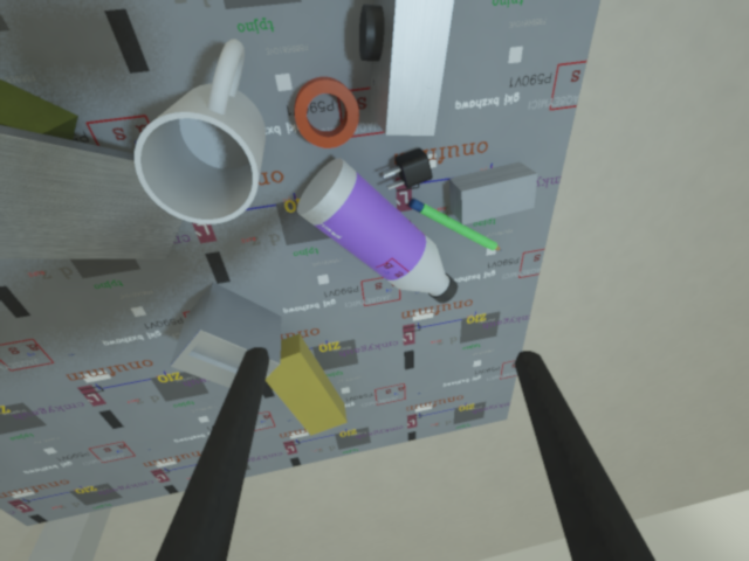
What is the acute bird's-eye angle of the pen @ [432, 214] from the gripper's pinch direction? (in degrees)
30
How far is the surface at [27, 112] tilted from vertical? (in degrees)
0
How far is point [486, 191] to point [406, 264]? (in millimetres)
98
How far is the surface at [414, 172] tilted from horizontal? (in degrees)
1
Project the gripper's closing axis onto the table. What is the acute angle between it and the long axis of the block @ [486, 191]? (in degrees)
11
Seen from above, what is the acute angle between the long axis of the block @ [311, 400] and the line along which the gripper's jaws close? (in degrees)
71
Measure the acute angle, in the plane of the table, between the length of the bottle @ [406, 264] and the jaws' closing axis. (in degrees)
44
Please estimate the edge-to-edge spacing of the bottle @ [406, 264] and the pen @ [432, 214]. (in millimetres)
13
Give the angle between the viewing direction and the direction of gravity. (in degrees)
37
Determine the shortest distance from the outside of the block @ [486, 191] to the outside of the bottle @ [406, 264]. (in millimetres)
32
